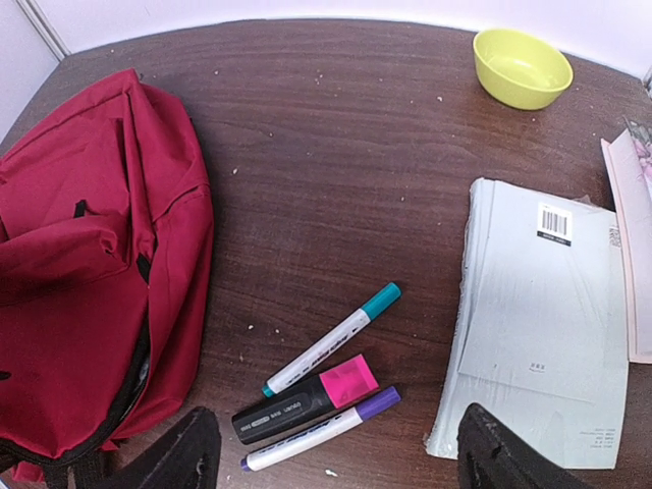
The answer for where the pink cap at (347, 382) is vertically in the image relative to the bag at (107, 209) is down.
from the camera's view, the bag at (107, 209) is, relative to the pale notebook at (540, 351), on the left.
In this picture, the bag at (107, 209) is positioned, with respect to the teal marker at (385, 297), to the left.
